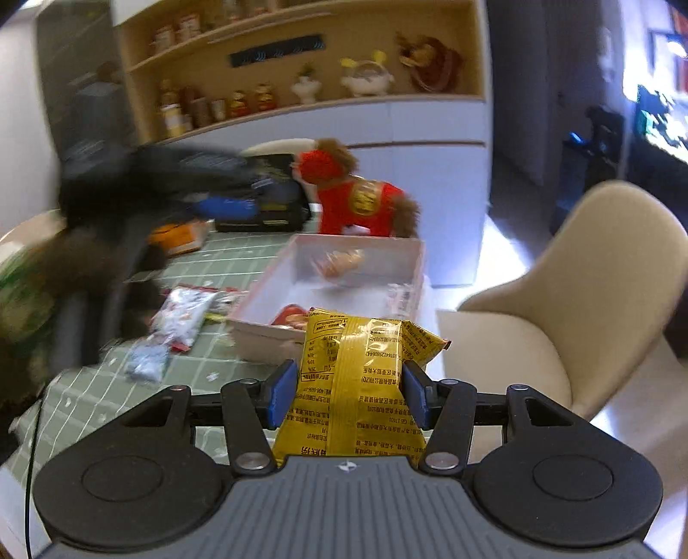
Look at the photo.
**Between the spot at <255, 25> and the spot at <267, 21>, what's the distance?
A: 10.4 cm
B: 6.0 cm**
B: 6.0 cm

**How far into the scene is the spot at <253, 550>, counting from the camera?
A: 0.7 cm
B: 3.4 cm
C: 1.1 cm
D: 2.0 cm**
B: 3.4 cm

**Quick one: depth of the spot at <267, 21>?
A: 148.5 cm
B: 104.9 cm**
B: 104.9 cm

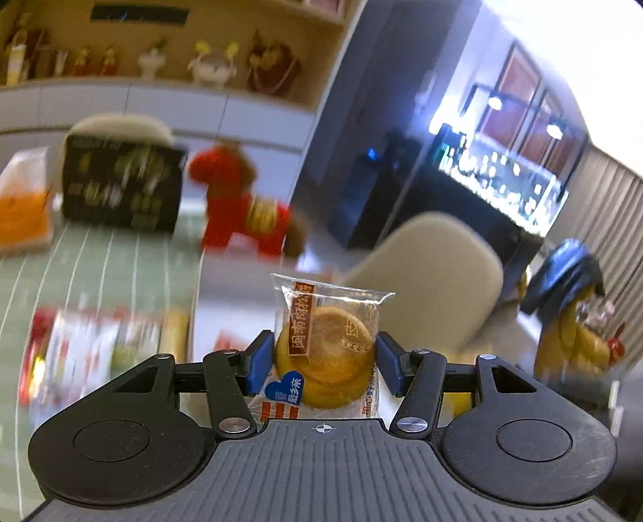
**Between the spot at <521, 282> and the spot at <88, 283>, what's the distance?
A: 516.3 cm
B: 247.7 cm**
B: 247.7 cm

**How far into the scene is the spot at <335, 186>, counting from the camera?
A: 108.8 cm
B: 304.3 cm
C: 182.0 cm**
B: 304.3 cm

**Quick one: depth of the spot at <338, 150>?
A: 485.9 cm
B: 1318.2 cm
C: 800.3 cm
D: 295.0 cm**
D: 295.0 cm

